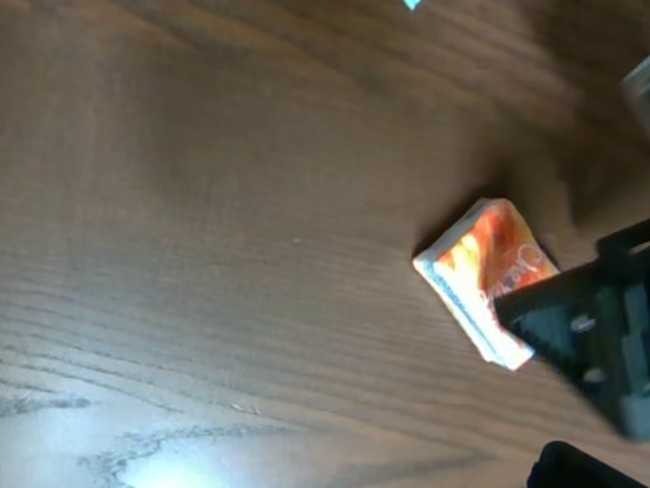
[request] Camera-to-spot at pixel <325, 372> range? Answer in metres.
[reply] about 0.301 m
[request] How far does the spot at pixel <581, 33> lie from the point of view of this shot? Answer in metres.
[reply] about 0.337 m
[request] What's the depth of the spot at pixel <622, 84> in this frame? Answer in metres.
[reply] about 0.345 m
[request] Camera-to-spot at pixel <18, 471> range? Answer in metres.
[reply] about 0.257 m
